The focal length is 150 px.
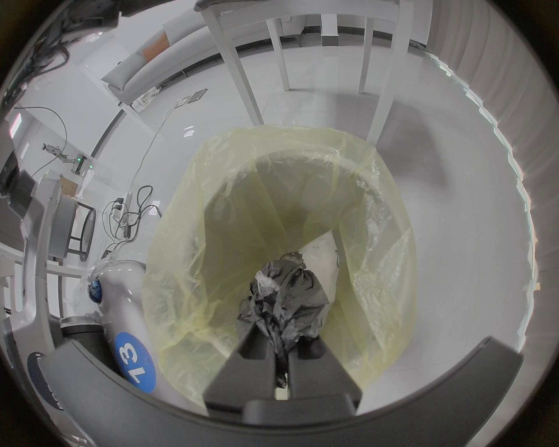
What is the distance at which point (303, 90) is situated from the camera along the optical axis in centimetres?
53.6

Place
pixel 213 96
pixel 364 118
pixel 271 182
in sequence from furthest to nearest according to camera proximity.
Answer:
1. pixel 213 96
2. pixel 364 118
3. pixel 271 182

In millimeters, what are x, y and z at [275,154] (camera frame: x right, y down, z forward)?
(-4, -73, 150)

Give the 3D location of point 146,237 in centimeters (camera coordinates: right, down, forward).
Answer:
(-54.2, 5.7, 49.3)

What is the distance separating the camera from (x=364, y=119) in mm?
428

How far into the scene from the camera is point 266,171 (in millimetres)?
162

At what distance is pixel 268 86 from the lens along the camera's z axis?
60.2cm

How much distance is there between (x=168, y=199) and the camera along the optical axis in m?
0.518

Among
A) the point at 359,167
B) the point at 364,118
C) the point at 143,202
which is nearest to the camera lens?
the point at 359,167

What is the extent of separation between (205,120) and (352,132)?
678mm

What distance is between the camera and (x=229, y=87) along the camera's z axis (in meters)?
0.691

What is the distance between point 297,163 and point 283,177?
24 mm

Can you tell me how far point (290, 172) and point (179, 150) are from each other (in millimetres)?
713

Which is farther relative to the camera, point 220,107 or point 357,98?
point 220,107

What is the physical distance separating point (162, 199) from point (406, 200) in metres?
0.846

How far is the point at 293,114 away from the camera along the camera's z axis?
0.497 metres

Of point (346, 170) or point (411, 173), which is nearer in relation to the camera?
point (346, 170)

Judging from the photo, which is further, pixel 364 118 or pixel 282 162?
pixel 364 118

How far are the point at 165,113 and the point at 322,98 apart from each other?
1131mm

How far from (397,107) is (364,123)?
0.226 m

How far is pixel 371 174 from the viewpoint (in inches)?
4.41

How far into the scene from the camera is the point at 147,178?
60.4cm

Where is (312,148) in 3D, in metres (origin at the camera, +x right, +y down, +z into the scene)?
(0.034, -0.076, 0.142)
